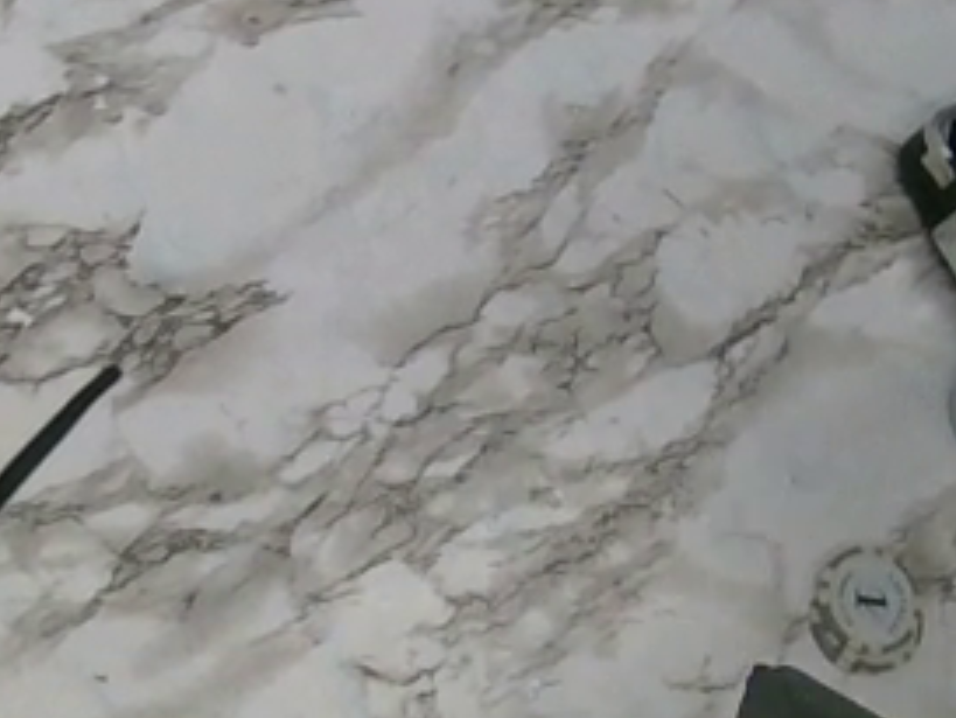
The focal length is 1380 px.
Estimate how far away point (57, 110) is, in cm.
48.4
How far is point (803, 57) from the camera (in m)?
0.558
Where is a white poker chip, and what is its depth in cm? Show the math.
Pixel: (870, 625)
Endpoints: (866, 548), (866, 670)
Apparent size = 670 - 548 = 122 px
Physical size ≈ 4.5 cm
Depth = focal length × physical size / apparent size = 1380 × 4.5 / 122 = 50.9 cm
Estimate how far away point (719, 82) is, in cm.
54.7
